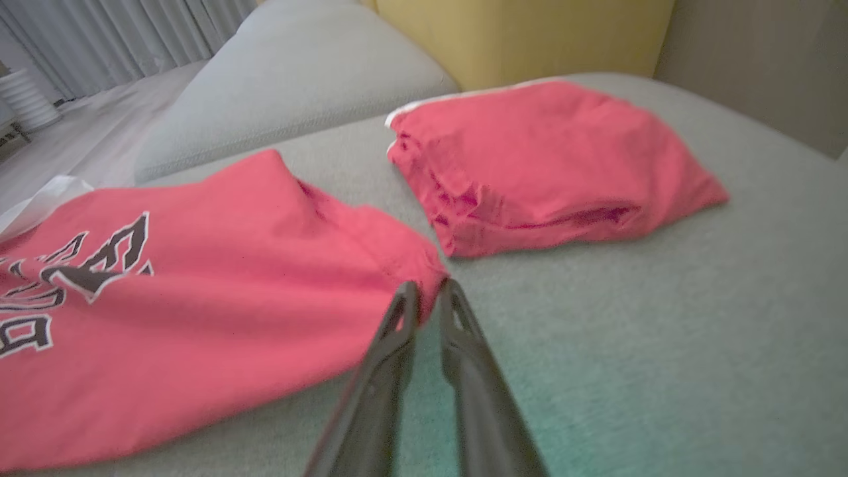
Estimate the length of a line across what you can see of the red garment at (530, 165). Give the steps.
True span ~ 17.0 cm
Opposite edges: (407, 180), (686, 148)
Span in the image = sqrt((686 - 407)**2 + (180 - 148)**2) = 281 px
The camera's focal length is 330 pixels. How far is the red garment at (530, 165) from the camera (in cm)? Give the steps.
Distance = focal length * true span / span in the image = 330 * 17.0 / 281 = 20.0 cm
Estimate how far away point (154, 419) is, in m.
0.13
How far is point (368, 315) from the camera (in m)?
0.13
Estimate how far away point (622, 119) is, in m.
0.20
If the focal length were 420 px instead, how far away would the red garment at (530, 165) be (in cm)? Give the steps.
Distance = focal length * true span / span in the image = 420 * 17.0 / 281 = 25.4 cm
